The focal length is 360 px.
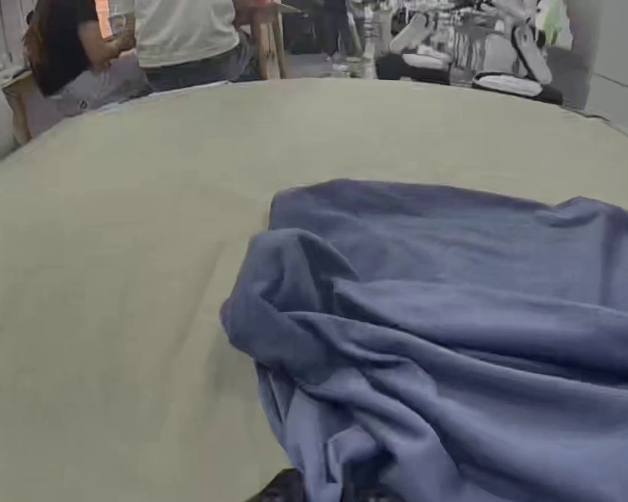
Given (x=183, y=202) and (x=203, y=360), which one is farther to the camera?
(x=183, y=202)

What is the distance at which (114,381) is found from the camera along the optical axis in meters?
0.145

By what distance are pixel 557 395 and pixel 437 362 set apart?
5.2 cm

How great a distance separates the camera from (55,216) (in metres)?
0.311

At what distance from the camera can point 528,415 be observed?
0.110m

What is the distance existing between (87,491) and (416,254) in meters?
0.205

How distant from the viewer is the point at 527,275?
0.191 m

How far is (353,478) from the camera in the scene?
0.098m

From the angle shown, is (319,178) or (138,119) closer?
(319,178)

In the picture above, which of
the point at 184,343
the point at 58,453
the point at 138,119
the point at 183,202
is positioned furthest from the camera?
the point at 138,119

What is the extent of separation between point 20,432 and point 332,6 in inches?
255.27

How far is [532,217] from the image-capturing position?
0.806ft

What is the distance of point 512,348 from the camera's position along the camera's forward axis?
0.130 m

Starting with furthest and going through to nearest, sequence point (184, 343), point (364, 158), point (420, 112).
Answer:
point (420, 112)
point (364, 158)
point (184, 343)

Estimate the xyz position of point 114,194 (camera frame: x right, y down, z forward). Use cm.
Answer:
(-20.0, -6.4, 32.9)

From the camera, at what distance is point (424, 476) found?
9.5 cm

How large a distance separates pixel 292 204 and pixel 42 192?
371mm

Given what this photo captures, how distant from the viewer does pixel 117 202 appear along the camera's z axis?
313 mm

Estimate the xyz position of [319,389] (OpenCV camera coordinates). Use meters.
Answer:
(0.002, 0.050, 0.124)

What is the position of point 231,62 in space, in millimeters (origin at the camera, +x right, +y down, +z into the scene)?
(-292, -696, 1191)

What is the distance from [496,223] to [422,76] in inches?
134.75

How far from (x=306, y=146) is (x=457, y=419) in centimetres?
33.5

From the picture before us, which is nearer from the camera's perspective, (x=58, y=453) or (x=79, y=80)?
(x=58, y=453)
